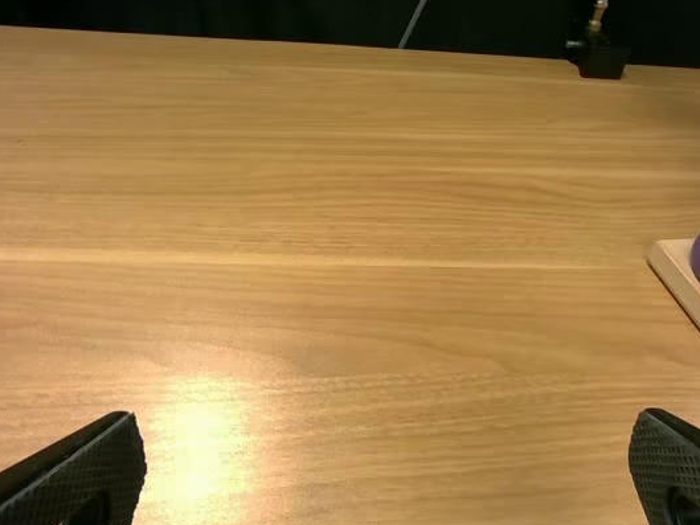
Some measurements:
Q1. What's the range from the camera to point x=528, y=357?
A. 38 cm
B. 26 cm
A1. B

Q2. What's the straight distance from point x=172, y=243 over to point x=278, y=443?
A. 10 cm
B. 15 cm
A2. B

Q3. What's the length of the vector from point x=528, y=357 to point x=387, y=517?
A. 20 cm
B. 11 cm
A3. B

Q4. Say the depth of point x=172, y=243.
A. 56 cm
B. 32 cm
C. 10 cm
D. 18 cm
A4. B

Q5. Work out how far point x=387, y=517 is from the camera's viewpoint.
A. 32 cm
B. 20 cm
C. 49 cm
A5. B

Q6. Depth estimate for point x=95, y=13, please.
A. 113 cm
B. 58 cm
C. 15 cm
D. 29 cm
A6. B

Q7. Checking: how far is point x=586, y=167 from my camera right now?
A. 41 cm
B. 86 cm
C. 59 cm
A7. A

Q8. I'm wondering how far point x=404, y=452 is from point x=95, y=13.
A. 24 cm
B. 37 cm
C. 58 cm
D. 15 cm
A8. C

